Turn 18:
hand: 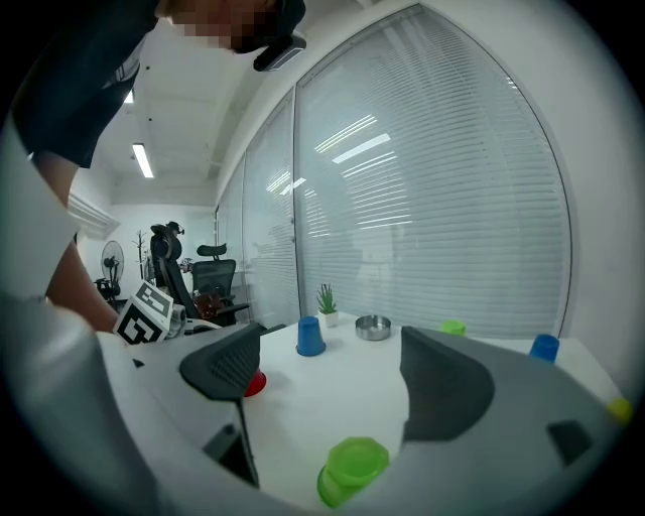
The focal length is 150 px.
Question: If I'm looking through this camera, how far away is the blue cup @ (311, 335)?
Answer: 30.9 cm

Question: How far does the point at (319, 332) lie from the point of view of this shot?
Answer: 32.6 cm

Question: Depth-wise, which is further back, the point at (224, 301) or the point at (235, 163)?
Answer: The point at (235, 163)

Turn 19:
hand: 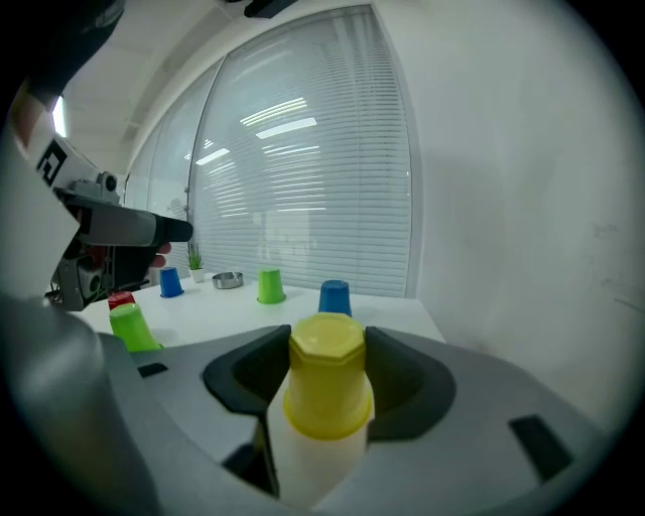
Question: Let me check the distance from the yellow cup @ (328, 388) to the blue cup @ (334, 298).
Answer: 15.0 cm

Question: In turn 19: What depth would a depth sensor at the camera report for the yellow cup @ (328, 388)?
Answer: 8.7 cm

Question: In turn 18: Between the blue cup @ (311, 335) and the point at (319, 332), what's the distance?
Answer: 2.6 cm

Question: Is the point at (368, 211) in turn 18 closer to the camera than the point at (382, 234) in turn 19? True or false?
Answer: False

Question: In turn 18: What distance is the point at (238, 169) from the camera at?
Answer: 180.3 cm

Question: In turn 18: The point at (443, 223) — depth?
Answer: 36.2 cm

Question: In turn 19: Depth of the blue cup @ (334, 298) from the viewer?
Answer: 23.5 cm

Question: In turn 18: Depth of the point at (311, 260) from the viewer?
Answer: 75.9 cm

